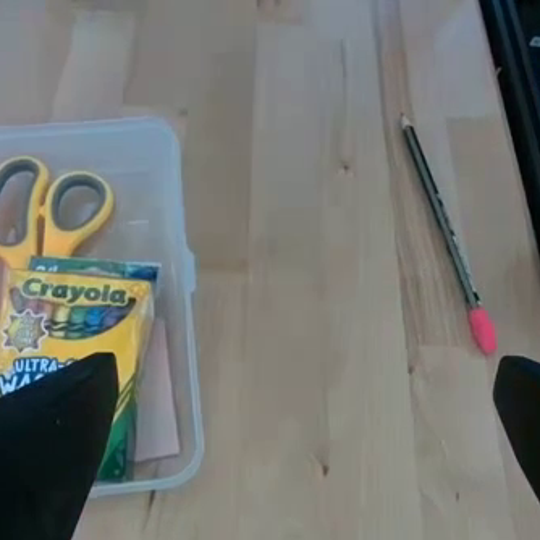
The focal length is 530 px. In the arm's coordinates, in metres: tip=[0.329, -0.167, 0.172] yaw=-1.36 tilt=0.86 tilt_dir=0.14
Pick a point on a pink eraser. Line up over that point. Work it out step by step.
Pink eraser: pixel (484, 332)
Spot straight below the gripper: (247, 505)
Error right in the image ≈ 0.138 m
Error up in the image ≈ 0.094 m
Image right, in the arm's axes = (cos(yaw), sin(yaw)) = (cos(-1.36), sin(-1.36)) = (0.209, -0.978)
Image up, in the arm's axes = (-sin(yaw), cos(yaw)) = (0.978, 0.209)
Move = error right × image right + error up × image up = 0.138 × (0.209, -0.978) + 0.094 × (0.978, 0.209) = (0.121, -0.115) m
New position = tip + move = (0.329, -0.167) + (0.121, -0.115) = (0.450, -0.282) m
Distance to move = √(0.121² + (-0.115)²) = 0.167 m
Already lined up (within 0.02 m)? 0.167 ≥ 0.02, so no
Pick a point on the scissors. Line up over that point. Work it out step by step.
Scissors: pixel (63, 236)
Spot straight below the gripper: (247, 505)
Error right in the image ≈ -0.112 m
Error up in the image ≈ 0.145 m
Image right, in the arm's axes = (cos(yaw), sin(yaw)) = (cos(-1.36), sin(-1.36)) = (0.209, -0.978)
Image up, in the arm's axes = (-sin(yaw), cos(yaw)) = (0.978, 0.209)
Move = error right × image right + error up × image up = -0.112 × (0.209, -0.978) + 0.145 × (0.978, 0.209) = (0.118, 0.140) m
New position = tip + move = (0.329, -0.167) + (0.118, 0.140) = (0.447, -0.027) m
Distance to move = √(0.118² + 0.140²) = 0.183 m
Already lined up (within 0.02 m)? 0.183 ≥ 0.02, so no
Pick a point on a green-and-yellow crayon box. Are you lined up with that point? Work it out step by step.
Green-and-yellow crayon box: pixel (75, 316)
Spot straight below the gripper: (247, 505)
Error right in the image ≈ -0.088 m
Error up in the image ≈ 0.079 m
Image right, in the arm's axes = (cos(yaw), sin(yaw)) = (cos(-1.36), sin(-1.36)) = (0.209, -0.978)
Image up, in the arm's axes = (-sin(yaw), cos(yaw)) = (0.978, 0.209)
Move = error right × image right + error up × image up = -0.088 × (0.209, -0.978) + 0.079 × (0.978, 0.209) = (0.059, 0.103) m
New position = tip + move = (0.329, -0.167) + (0.059, 0.103) = (0.388, -0.064) m
Distance to move = √(0.059² + 0.103²) = 0.119 m
Lined up (within 0.02 m)? 0.119 ≥ 0.02, so no
